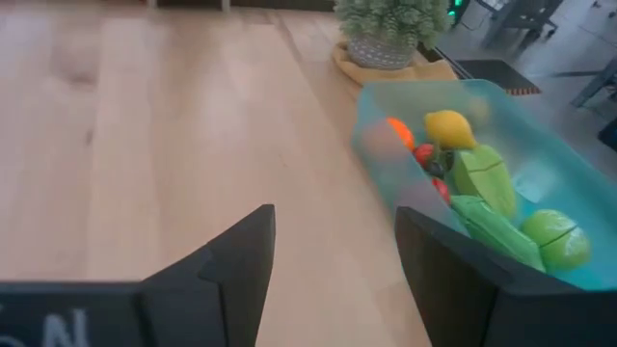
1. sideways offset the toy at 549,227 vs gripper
Just about 198 millimeters to the right.
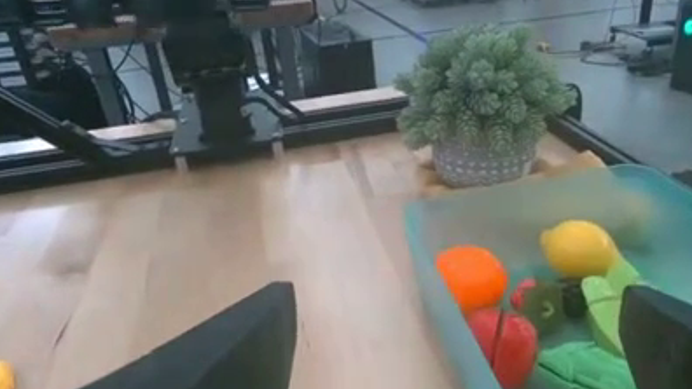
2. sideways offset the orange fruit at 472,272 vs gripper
Just about 34 millimeters to the right.
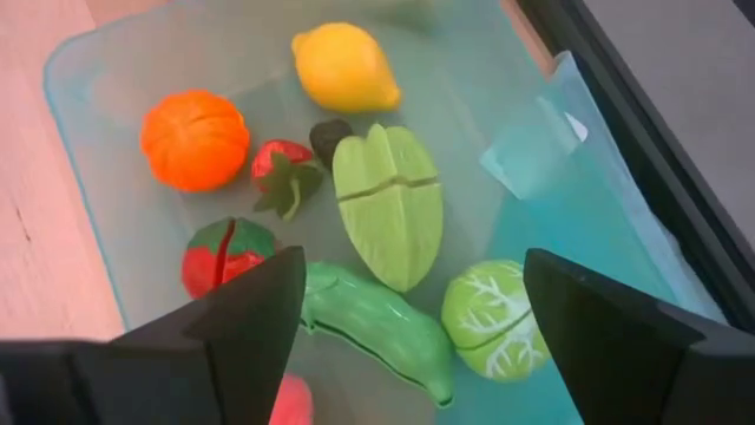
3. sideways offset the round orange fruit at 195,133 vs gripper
Just about 97 millimeters to the left.
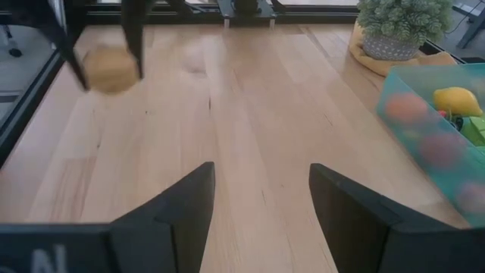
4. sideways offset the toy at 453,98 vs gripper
Just about 300 millimeters to the right.
